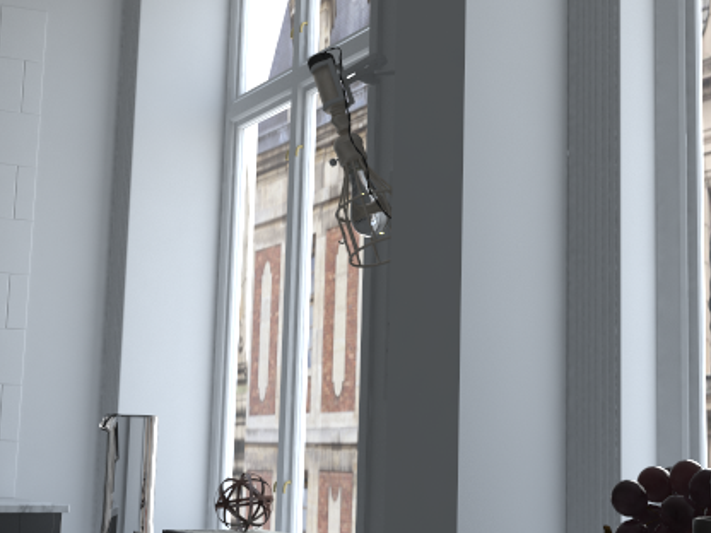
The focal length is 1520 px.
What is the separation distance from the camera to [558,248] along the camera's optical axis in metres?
2.61

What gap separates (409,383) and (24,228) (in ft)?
8.58

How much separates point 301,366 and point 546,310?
5.94ft

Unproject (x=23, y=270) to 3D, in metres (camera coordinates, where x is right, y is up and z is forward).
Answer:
(-1.01, -0.01, 4.71)

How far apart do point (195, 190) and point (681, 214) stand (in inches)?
92.7

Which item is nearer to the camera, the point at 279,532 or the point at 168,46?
the point at 279,532

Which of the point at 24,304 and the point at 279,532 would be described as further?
the point at 24,304

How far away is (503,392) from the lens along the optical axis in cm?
243

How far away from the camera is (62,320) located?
4.75 meters

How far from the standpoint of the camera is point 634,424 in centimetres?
265

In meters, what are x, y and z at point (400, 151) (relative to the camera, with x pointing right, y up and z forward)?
(0.07, 0.19, 2.43)

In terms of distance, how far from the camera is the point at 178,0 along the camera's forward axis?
492cm

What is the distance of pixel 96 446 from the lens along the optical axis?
4.76 m

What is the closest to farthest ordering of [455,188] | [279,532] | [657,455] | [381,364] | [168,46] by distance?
[455,188]
[657,455]
[381,364]
[279,532]
[168,46]

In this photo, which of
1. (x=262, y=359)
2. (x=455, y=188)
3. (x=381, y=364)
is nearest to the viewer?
(x=455, y=188)

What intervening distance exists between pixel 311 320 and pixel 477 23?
6.41 feet

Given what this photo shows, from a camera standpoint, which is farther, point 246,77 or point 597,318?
point 246,77

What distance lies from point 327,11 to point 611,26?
1783 mm

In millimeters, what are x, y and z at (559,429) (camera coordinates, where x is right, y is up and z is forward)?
(349, -278, 2583)

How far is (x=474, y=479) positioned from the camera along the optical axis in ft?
7.67

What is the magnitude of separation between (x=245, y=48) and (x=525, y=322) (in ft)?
8.63

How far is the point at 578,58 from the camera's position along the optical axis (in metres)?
2.68

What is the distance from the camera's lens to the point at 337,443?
4047 mm
